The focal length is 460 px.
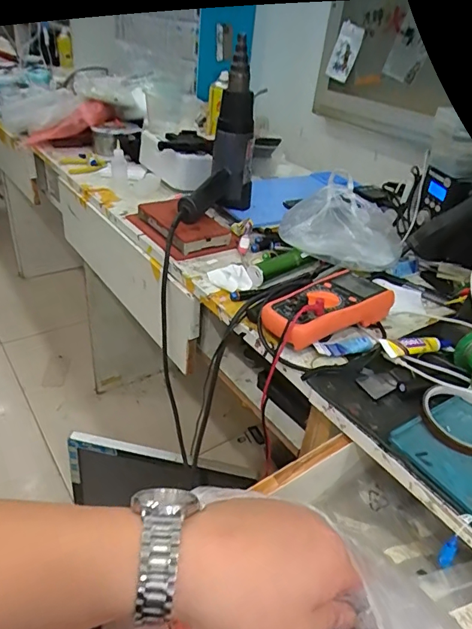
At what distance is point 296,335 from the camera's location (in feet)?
1.882

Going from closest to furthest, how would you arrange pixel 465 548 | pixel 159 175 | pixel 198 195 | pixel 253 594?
pixel 253 594 → pixel 465 548 → pixel 198 195 → pixel 159 175

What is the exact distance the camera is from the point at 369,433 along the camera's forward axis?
483mm

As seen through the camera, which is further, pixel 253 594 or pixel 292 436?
pixel 292 436

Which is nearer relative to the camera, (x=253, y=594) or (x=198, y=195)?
(x=253, y=594)

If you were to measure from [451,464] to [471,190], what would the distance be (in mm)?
494

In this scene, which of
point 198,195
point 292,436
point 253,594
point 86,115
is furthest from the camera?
point 86,115

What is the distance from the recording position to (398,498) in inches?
21.88

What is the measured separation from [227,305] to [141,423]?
1.087 metres

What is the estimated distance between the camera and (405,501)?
552mm

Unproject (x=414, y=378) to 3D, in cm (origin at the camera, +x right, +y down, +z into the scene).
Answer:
(21.0, 7.5, 54.1)

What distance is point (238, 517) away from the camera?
0.274 m

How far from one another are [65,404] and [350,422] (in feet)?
4.191

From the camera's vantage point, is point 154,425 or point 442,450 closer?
point 442,450

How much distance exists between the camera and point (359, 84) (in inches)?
44.45

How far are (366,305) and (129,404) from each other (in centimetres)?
118.1

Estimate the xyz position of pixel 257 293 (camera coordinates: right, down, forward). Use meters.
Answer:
(0.032, -0.032, 0.684)

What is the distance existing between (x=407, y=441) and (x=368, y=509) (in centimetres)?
13.4

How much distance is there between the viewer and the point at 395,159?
117.6 cm

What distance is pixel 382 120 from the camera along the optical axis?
3.738ft

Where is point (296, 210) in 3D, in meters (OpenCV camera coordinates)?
(0.104, -0.178, 0.790)

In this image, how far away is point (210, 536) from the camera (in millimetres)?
253

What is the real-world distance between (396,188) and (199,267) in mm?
548
